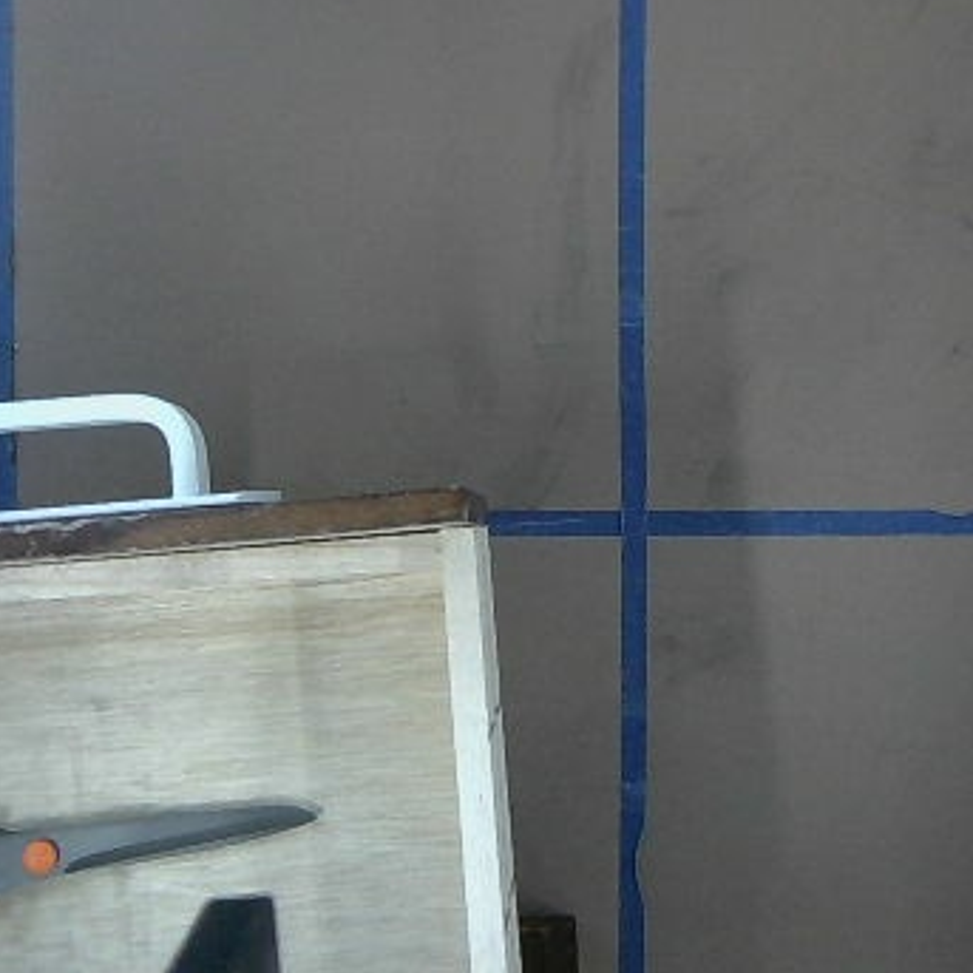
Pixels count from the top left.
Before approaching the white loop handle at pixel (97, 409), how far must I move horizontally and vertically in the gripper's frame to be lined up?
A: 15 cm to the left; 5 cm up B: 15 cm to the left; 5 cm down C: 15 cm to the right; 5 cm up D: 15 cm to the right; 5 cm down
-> A: 15 cm to the left; 5 cm up
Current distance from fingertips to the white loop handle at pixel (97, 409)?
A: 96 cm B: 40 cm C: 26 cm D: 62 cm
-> C: 26 cm
